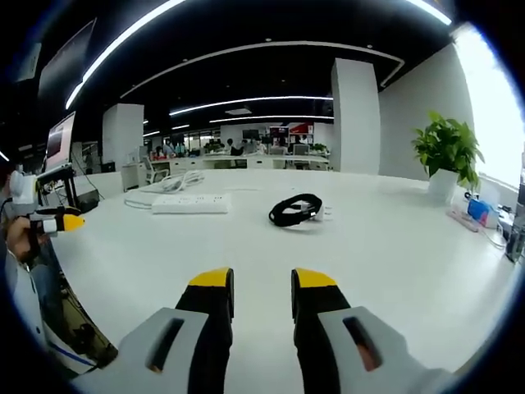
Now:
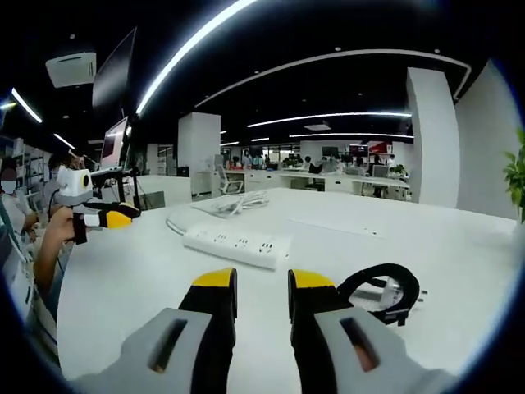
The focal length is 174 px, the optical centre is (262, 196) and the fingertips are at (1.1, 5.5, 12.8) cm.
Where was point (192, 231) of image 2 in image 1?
[157, 201]
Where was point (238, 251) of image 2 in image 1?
[199, 205]
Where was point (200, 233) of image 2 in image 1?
[165, 200]
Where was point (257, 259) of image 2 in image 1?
[215, 207]
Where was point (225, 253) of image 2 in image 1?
[190, 208]
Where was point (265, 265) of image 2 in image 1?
[221, 211]
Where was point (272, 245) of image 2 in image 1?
[223, 198]
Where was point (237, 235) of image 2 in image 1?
[194, 196]
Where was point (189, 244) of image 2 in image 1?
[159, 210]
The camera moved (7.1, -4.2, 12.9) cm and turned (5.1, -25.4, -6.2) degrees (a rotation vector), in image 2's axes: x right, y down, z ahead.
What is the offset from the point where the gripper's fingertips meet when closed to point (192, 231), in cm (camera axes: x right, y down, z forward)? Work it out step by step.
In image 1: (157, 201)
Lens distortion: too large to triangulate
Estimated depth: about 34.3 cm
Right of the camera: about -14.8 cm
Down from the camera: about 7.3 cm
From the fingertips = (right, down, depth) - fingertips = (-14.8, 7.3, 34.3) - (1.1, 5.5, 12.8) = (-15.9, 1.8, 21.5) cm
Is that point where the fingertips would close? no
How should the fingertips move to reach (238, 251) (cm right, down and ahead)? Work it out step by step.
In image 1: (199, 205)
Lens distortion: small
Without the rotation = (199, 205) rotated by (-5.1, 25.4, 6.2) degrees = (277, 217)
Shift in x = 277 - 238 = 39 px
Pixels from centre = 277 - 262 = 15 px
Depth = (focal length * move right - pixels from centre * move ahead) / shift = (174 * 7.1 - 15 * 12.9) / 39 = (1235.4 - 193.5) / 39 = 1041.9 / 39 = 26.7 cm
Right of the camera: about -3.9 cm
Down from the camera: about 8.8 cm
From the fingertips = (right, down, depth) - fingertips = (-3.9, 8.8, 26.7) - (1.1, 5.5, 12.8) = (-5.0, 3.3, 13.9) cm
Is that point where the fingertips would close? no
